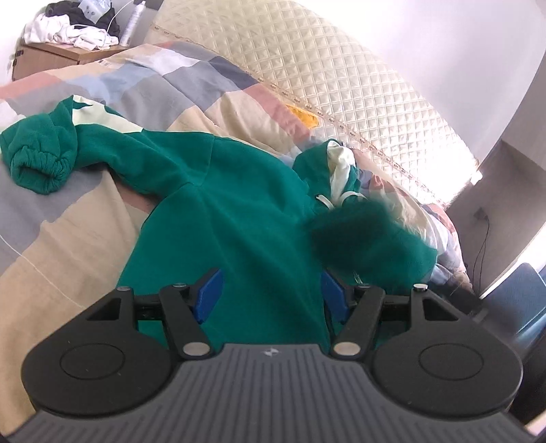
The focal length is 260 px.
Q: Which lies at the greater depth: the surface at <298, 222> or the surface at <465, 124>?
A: The surface at <465, 124> is farther.
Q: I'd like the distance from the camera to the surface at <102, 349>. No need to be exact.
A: It's roughly 5 centimetres from the lens.
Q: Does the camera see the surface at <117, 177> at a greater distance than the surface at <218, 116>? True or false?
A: false
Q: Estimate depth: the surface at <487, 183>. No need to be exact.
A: The camera is 124 centimetres from the surface at <487, 183>.
